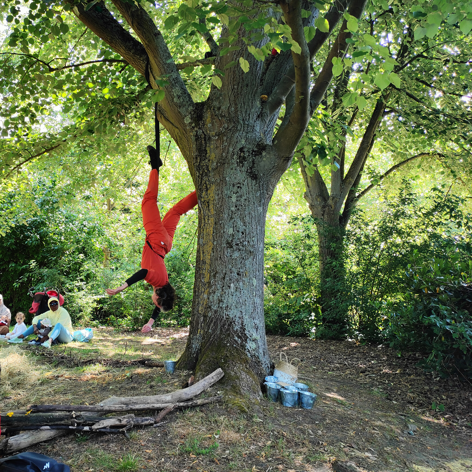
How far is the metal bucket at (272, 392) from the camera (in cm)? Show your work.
Edge pixels: (273, 382), (273, 401)
Real size ≈ 21.5 cm
Apparent size = 401 − 382 = 19 px
Focal length ≈ 350 px
Distance = focal length × real size ÷ apparent size = 350 × 21.5 ÷ 19 = 396.1 cm
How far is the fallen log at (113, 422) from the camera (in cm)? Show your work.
Edge pixels: (91, 426), (135, 417)
Real size ≈ 39.2 cm
Apparent size = √((135 − 91)² + (426 − 417)²) = 45 px
Distance = focal length × real size ÷ apparent size = 350 × 39.2 ÷ 45 = 304.9 cm
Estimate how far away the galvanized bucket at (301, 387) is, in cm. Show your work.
Edge pixels: (293, 385), (309, 386)
Real size ≈ 19.2 cm
Apparent size = √((309 − 293)² + (386 − 385)²) = 16 px
Distance = focal length × real size ÷ apparent size = 350 × 19.2 ÷ 16 = 420.0 cm
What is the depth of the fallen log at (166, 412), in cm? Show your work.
Edge pixels: (155, 422), (176, 402)
Real size ≈ 27.4 cm
Apparent size = √((176 − 155)² + (422 − 402)²) = 29 px
Distance = focal length × real size ÷ apparent size = 350 × 27.4 ÷ 29 = 330.7 cm
